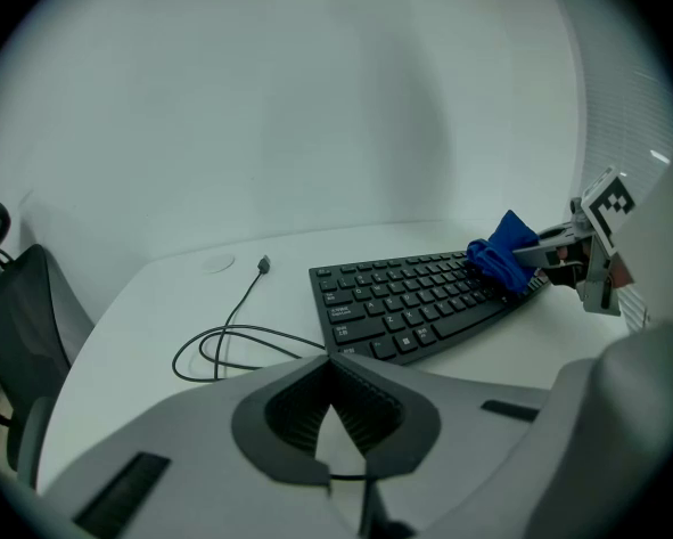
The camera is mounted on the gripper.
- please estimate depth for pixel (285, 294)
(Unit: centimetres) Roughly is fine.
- Its depth is about 21 cm.
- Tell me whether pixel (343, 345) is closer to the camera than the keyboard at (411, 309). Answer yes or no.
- Yes
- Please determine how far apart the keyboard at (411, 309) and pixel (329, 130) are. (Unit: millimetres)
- 336 mm
